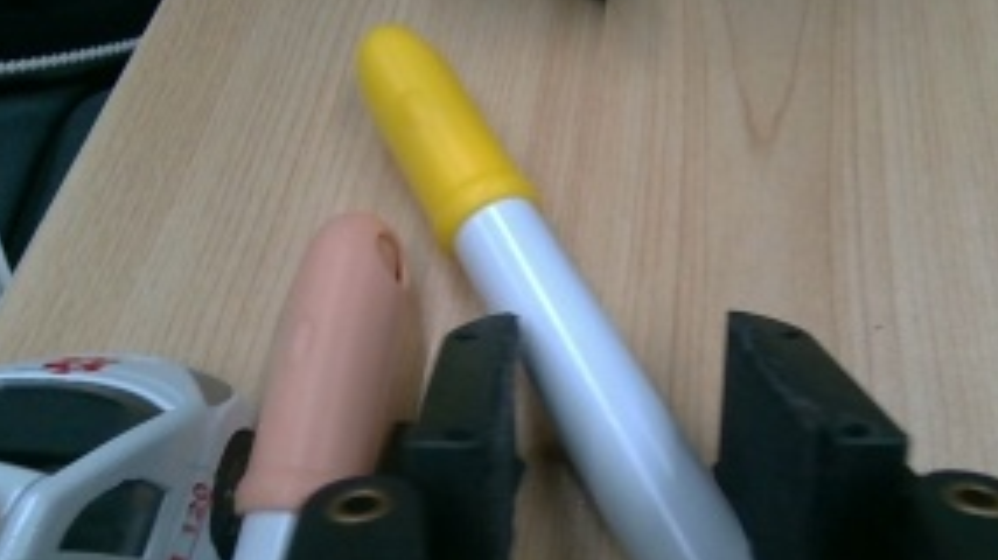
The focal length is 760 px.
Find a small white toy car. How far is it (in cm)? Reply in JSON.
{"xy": [12, 495], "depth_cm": 7.0}
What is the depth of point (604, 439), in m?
0.096
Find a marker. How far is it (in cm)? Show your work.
Position in the image: (337, 358)
Edges: (263, 399), (385, 429)
Size in pixels = √((385 - 263)² + (429 - 399)²) = 126 px
Physical size ≈ 1.7 cm
Depth = focal length × physical size / size in pixels = 760 × 1.7 / 126 = 10.3 cm
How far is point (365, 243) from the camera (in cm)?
10.9
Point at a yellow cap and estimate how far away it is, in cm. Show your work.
Position in the image: (460, 173)
Edges: (392, 148), (471, 104)
Size in pixels = √((471 - 392)² + (148 - 104)²) = 90 px
Physical size ≈ 1.4 cm
Depth = focal length × physical size / size in pixels = 760 × 1.4 / 90 = 11.8 cm
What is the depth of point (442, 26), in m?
0.153
